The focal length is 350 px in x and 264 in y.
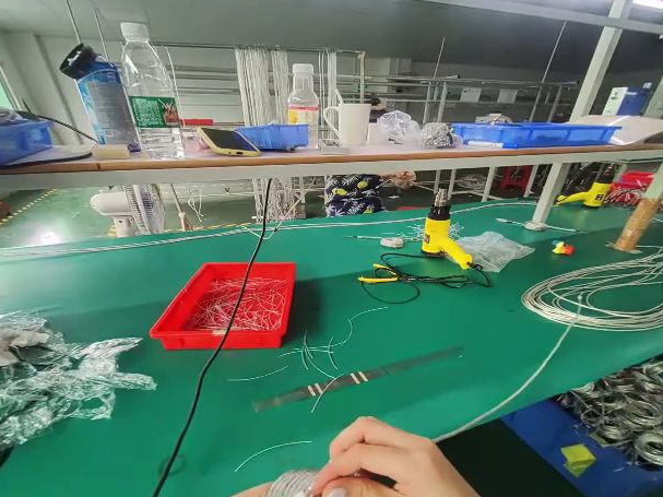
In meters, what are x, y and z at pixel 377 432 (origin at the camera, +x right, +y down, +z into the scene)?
(0.032, 0.172, 0.240)

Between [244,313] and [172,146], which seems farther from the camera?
[244,313]

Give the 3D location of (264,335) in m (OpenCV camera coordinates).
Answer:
(-0.131, 0.224, 0.672)

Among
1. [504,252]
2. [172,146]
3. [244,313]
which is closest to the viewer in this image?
[172,146]

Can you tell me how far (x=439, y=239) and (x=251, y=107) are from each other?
1917 mm

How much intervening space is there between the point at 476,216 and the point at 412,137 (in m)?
0.877

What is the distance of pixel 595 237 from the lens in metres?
1.374

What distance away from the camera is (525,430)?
3.740 feet

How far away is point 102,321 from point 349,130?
1.038m

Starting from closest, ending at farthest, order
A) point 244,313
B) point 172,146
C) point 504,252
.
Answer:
point 172,146 → point 244,313 → point 504,252

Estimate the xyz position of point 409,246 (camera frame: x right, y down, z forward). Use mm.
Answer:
(274, -7, 1243)

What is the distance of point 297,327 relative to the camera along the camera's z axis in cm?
74.7

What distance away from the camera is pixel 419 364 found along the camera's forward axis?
633 millimetres

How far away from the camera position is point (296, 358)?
648 mm

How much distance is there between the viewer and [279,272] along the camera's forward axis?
93.5 centimetres

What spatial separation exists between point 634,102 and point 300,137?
4592mm

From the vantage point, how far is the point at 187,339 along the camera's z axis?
2.159 ft

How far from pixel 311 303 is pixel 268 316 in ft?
0.368

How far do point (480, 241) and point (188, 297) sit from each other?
3.253 feet

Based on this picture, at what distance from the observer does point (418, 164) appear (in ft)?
5.436

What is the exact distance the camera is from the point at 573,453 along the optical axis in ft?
3.304
